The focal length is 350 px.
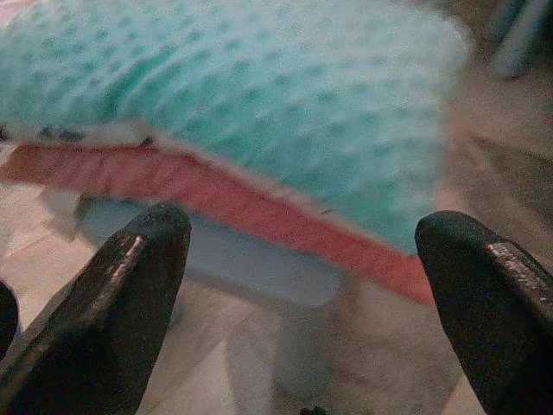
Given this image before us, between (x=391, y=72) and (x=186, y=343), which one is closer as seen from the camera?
(x=391, y=72)

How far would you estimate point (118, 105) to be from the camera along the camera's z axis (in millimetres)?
212

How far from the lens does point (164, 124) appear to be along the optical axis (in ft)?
0.651

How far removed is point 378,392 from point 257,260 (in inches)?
14.17

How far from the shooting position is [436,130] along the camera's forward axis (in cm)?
18.0

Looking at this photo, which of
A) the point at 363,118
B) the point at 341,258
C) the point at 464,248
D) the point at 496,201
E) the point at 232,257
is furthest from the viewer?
the point at 496,201

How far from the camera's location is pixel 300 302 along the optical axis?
293 millimetres

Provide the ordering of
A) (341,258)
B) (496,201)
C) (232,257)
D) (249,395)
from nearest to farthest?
1. (341,258)
2. (232,257)
3. (249,395)
4. (496,201)

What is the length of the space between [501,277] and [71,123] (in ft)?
0.868

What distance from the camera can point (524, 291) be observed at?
0.203ft

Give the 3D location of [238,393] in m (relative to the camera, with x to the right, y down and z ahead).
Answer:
(-0.059, 0.282, 0.525)

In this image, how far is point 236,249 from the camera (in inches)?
12.02

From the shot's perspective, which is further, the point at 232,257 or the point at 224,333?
the point at 224,333

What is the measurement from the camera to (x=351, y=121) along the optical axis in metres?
0.172

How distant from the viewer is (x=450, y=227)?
0.286ft

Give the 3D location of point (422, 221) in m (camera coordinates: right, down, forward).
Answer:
(0.041, 0.005, 0.101)

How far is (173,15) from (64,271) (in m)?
0.608

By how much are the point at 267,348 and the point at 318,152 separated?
467 millimetres

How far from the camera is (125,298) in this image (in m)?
0.064

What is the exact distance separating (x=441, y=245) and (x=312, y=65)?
123mm

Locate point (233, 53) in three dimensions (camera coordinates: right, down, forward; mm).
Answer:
(-23, -79, 186)

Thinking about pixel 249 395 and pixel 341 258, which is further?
pixel 249 395

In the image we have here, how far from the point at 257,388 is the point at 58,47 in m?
0.496
